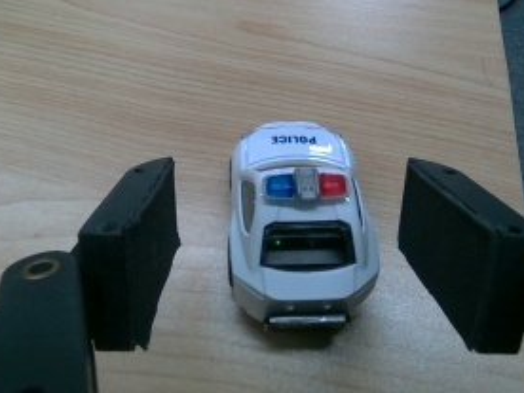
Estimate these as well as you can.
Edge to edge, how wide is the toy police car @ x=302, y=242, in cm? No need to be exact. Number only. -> 4
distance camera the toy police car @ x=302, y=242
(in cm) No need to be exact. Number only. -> 11
